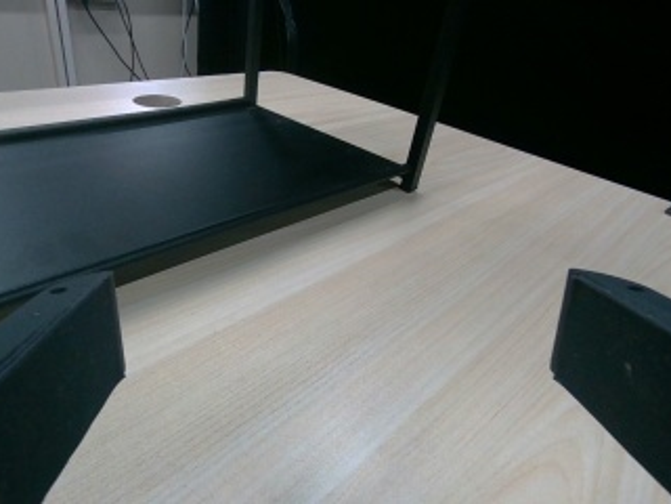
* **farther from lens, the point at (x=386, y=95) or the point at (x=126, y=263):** The point at (x=386, y=95)
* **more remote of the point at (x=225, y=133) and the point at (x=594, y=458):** The point at (x=225, y=133)
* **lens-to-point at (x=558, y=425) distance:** 18.0 cm
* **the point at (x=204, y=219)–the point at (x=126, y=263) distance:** 5.9 cm
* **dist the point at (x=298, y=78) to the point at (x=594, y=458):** 58.7 cm
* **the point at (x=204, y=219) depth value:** 25.0 cm
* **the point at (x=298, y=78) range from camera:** 64.0 cm
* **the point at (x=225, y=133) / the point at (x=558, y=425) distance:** 31.1 cm
